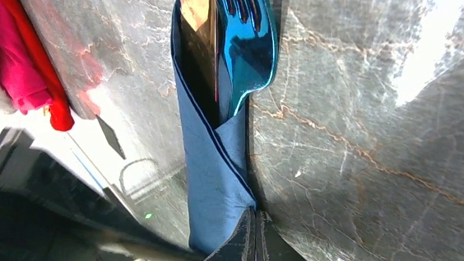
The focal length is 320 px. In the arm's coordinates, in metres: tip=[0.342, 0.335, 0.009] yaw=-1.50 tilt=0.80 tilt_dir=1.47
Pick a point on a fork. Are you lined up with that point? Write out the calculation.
Fork: at (245, 44)
Going straight down, the gripper lands at: (262, 214)
Error right in the image ≈ -0.001 m
Error up in the image ≈ 0.080 m
Image right, in the arm's axes = (cos(yaw), sin(yaw)) = (cos(-1.50), sin(-1.50)) = (0.071, -0.997)
Image up, in the arm's axes = (-sin(yaw), cos(yaw)) = (0.997, 0.071)
Move = error right * image right + error up * image up = -0.001 * (0.071, -0.997) + 0.080 * (0.997, 0.071) = (0.080, 0.007) m
Target = tip + move = (0.342, 0.335) + (0.080, 0.007) = (0.422, 0.342) m
Distance to move = sqrt(0.080^2 + 0.007^2) = 0.080 m
Lined up (within 0.02 m)? 0.080 >= 0.02, so no
